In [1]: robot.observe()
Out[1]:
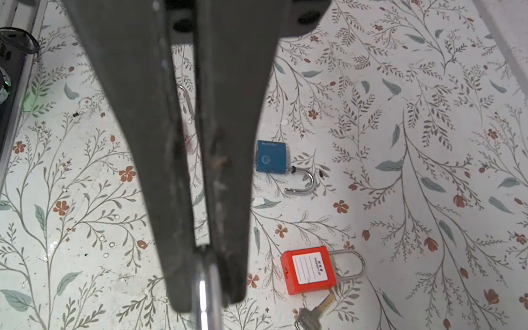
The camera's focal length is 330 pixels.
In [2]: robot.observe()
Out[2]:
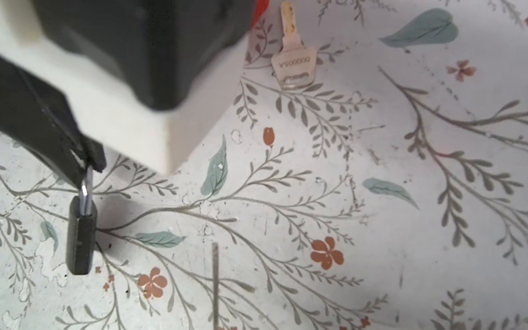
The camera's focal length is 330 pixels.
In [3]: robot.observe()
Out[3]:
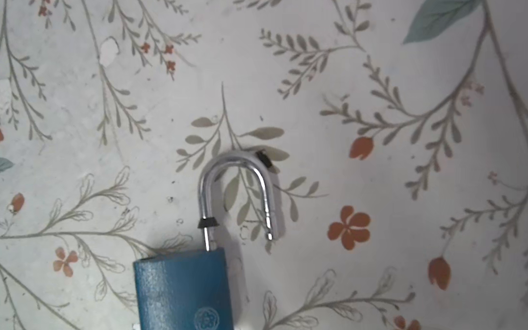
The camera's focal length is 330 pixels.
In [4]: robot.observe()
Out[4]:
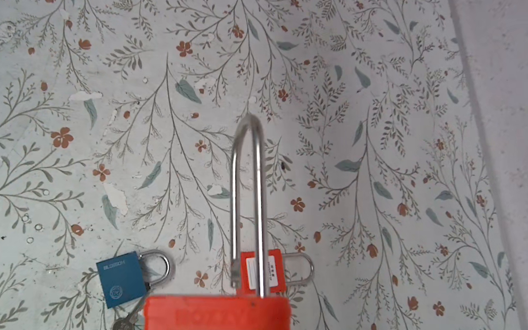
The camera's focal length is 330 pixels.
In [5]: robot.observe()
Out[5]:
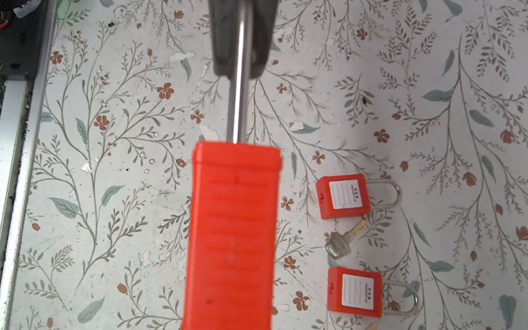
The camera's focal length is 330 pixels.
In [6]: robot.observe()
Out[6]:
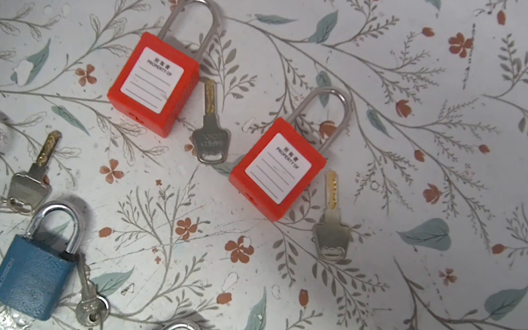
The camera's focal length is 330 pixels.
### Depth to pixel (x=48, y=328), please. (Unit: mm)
172 mm

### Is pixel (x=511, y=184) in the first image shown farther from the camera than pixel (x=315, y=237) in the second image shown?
yes

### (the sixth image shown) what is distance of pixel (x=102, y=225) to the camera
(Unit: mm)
190 mm

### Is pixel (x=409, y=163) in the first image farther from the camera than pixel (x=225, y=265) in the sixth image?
yes

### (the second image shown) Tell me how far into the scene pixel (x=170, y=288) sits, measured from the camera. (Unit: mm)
157 mm

